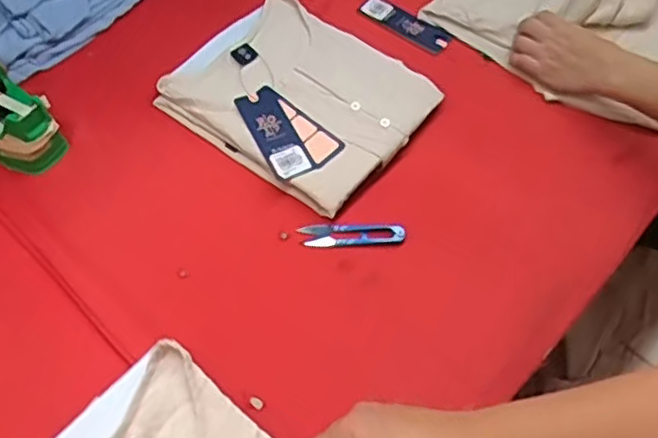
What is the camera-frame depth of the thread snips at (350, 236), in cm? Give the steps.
Opposite edges: (298, 233), (406, 231)
Physical size parallel to the image plane ≈ 10.7 cm
Size in pixels = √((406 − 298)² + (233 − 231)²) = 108 px
Focal length ≈ 670 px
Distance from the camera = focal length × physical size ÷ size in pixels = 670 × 10.7 ÷ 108 = 66.4 cm
